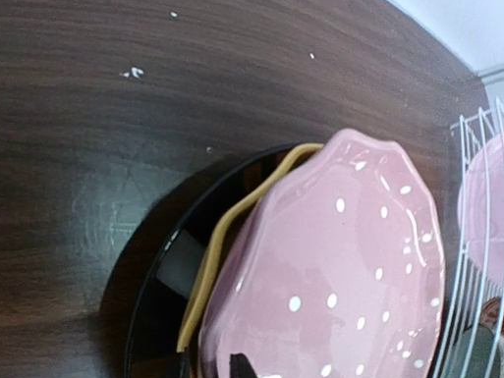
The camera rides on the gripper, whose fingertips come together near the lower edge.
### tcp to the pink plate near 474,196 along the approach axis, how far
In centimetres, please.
20.2 cm.

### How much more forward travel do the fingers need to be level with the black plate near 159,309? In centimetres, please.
3.2 cm or so.

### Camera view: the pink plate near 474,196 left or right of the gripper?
right

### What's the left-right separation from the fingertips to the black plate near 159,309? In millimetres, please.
20 mm left.

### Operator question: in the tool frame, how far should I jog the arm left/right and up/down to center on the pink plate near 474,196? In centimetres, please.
Shift 29.8 cm right and 3.2 cm down.

